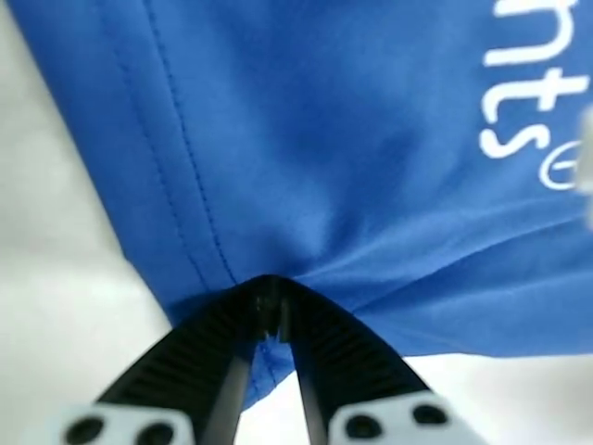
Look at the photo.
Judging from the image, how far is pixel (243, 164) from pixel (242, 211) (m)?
0.013 metres
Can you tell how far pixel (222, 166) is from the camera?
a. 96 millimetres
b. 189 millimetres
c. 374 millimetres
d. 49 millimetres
a
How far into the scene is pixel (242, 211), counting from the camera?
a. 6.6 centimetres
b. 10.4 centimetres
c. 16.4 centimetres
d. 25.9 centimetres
b
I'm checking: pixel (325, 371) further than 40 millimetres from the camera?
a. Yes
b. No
a
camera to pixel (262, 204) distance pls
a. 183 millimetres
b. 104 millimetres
b
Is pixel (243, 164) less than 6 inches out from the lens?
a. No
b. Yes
b
